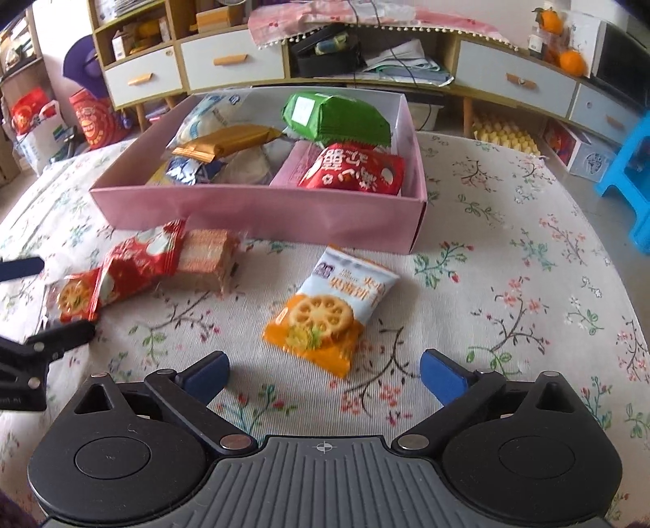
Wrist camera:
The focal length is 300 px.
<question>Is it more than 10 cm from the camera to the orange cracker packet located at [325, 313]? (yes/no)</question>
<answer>yes</answer>
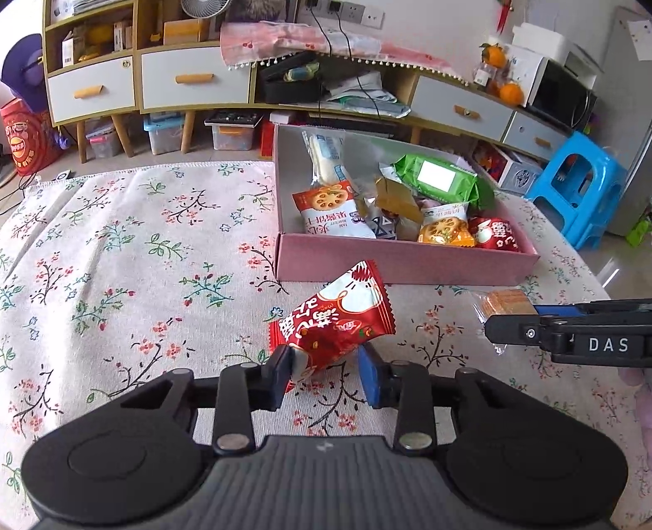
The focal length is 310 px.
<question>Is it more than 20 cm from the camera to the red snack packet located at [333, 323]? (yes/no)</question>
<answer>no</answer>
